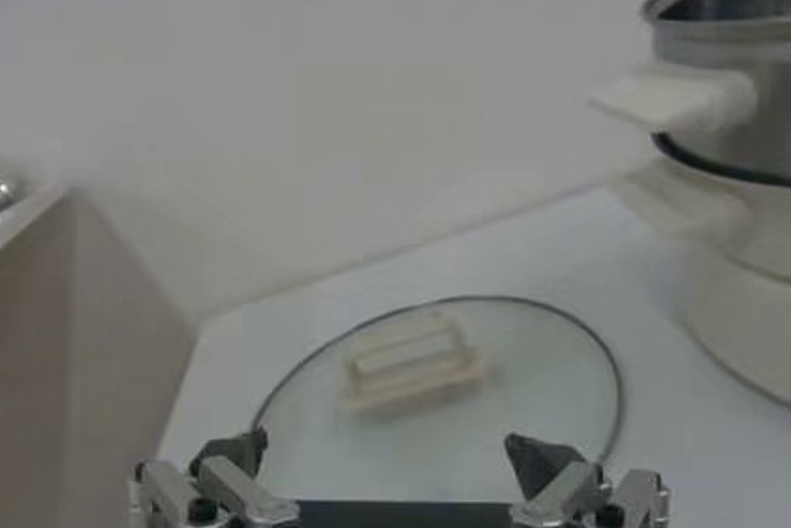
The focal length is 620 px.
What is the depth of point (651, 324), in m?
0.461
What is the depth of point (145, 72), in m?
0.609
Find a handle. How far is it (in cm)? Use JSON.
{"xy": [673, 98], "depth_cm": 28.7}
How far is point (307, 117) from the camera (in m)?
0.638
